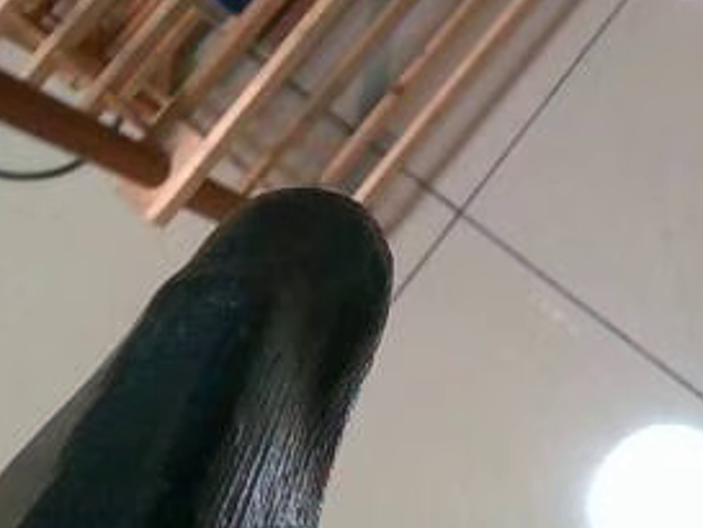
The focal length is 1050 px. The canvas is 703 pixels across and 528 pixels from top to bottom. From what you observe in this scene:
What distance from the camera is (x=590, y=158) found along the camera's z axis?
729mm

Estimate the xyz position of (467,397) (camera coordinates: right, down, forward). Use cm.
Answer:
(8.2, 9.3, 73.8)

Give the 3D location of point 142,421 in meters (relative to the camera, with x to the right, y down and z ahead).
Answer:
(-0.012, 0.009, 0.068)

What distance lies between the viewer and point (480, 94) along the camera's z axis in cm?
77.0

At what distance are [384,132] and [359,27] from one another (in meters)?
0.084

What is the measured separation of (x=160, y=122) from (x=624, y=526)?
0.387 meters

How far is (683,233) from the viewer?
27.35 inches

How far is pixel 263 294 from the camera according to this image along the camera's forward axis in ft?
0.257

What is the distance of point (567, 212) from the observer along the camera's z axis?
0.731 metres

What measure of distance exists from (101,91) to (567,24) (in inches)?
14.10

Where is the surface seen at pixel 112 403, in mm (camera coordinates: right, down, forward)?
(-15, 9, 71)

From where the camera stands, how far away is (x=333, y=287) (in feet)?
0.290

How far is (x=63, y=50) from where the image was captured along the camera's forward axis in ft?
1.820

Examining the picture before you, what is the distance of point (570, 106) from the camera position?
0.741m

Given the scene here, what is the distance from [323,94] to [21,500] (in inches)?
27.94

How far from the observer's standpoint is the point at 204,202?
591 millimetres
